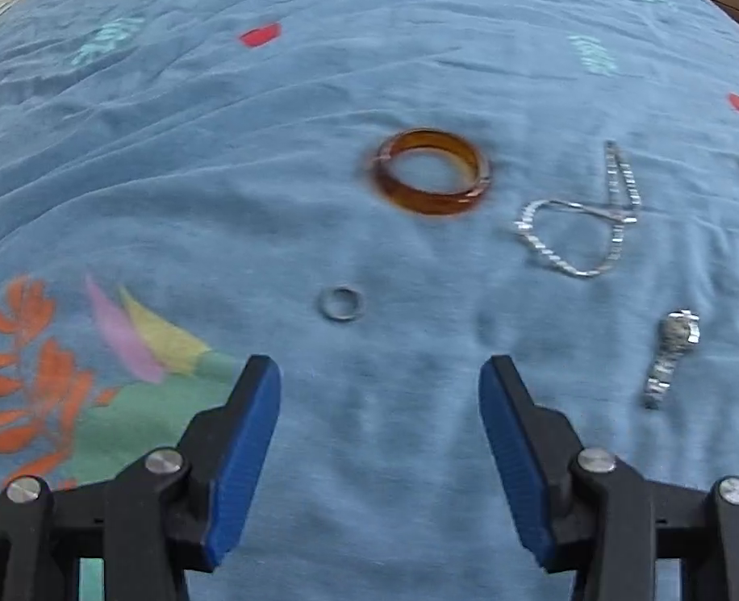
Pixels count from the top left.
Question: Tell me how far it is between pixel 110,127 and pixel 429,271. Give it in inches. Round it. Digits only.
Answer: 11

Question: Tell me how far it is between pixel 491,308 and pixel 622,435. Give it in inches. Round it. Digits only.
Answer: 4

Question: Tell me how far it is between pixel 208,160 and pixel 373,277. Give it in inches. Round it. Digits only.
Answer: 6

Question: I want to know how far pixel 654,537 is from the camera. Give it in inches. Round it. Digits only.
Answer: 2

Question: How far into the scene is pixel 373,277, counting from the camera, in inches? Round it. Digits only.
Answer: 11

